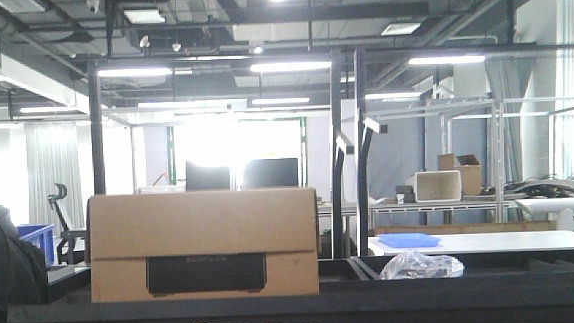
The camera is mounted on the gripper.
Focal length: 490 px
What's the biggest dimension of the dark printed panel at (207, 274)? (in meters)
0.24 m
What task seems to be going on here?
A cardboard box seems to be being handled or stored on a dark metal rack.
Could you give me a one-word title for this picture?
Workshop
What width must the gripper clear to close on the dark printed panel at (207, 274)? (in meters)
0.07 m
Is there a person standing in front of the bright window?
No, nobody is there.
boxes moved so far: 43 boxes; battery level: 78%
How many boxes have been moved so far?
43 boxes
